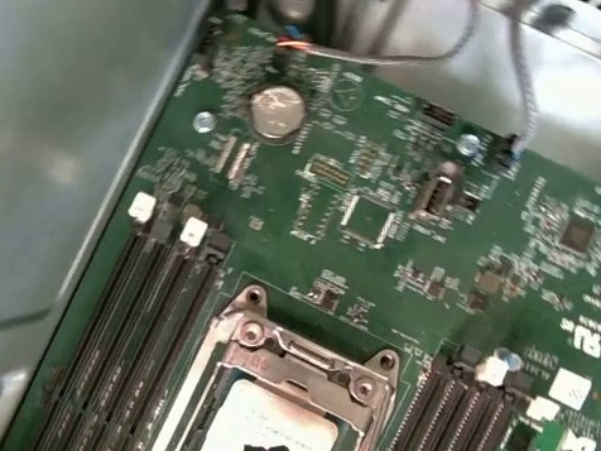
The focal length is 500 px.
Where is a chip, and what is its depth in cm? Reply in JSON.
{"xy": [580, 233], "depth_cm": 18.7}
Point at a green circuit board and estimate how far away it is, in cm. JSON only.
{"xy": [366, 272], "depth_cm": 19.0}
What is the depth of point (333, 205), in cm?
19.1
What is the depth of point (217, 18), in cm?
18.8
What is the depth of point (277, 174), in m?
0.192
